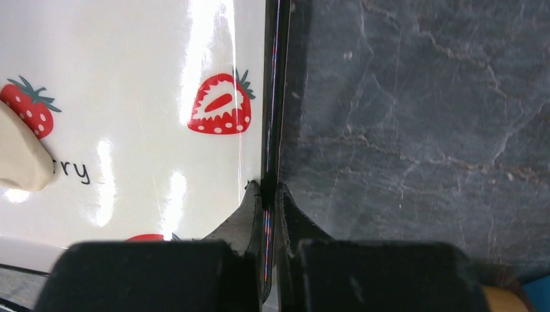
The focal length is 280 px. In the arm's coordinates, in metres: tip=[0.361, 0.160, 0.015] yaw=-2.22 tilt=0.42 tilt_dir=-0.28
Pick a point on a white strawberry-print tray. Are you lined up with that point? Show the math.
White strawberry-print tray: pixel (132, 76)
Going straight down, the gripper lands at: (273, 181)
Error right in the picture ≈ -0.070 m
Error up in the picture ≈ 0.056 m
Picture right, in the arm's axes = (cos(yaw), sin(yaw)) = (cos(-2.22), sin(-2.22)) = (-0.605, -0.797)
Picture up, in the arm's axes = (-sin(yaw), cos(yaw)) = (0.797, -0.605)
Move = error right * picture right + error up * picture up = -0.070 * (-0.605, -0.797) + 0.056 * (0.797, -0.605) = (0.087, 0.022) m
New position = tip + move = (0.361, 0.160) + (0.087, 0.022) = (0.448, 0.182) m
Distance to move = sqrt(0.087^2 + 0.022^2) = 0.090 m
Lined up (within 0.02 m)? 0.090 >= 0.02, so no
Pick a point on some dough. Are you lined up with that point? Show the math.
Dough: pixel (25, 159)
Going straight down, the gripper lands at: (273, 181)
Error right in the picture ≈ -0.156 m
Error up in the picture ≈ 0.004 m
Picture right, in the arm's axes = (cos(yaw), sin(yaw)) = (cos(-2.22), sin(-2.22)) = (-0.605, -0.797)
Picture up, in the arm's axes = (-sin(yaw), cos(yaw)) = (0.797, -0.605)
Move = error right * picture right + error up * picture up = -0.156 * (-0.605, -0.797) + 0.004 * (0.797, -0.605) = (0.098, 0.122) m
New position = tip + move = (0.361, 0.160) + (0.098, 0.122) = (0.459, 0.282) m
Distance to move = sqrt(0.098^2 + 0.122^2) = 0.156 m
Lined up (within 0.02 m)? 0.156 >= 0.02, so no
